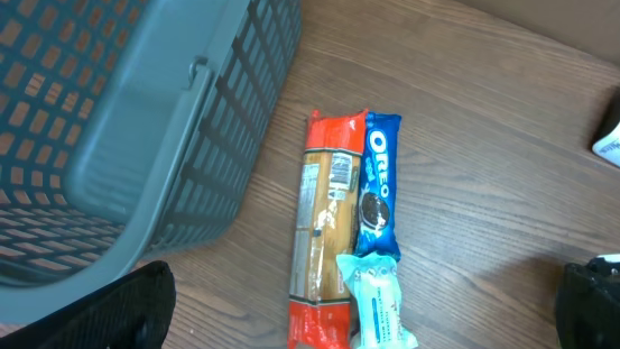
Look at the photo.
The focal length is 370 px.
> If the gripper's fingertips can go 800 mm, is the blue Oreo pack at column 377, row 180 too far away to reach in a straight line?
No
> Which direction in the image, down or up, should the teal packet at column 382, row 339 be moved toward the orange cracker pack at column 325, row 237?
Up
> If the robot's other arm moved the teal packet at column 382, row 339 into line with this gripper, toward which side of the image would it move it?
Left
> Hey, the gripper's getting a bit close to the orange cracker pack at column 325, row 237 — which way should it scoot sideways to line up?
Left
